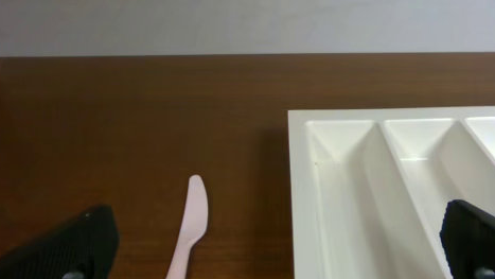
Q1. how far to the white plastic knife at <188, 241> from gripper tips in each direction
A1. Move the gripper 0.076 metres left, 0.156 metres down and 0.129 metres forward.

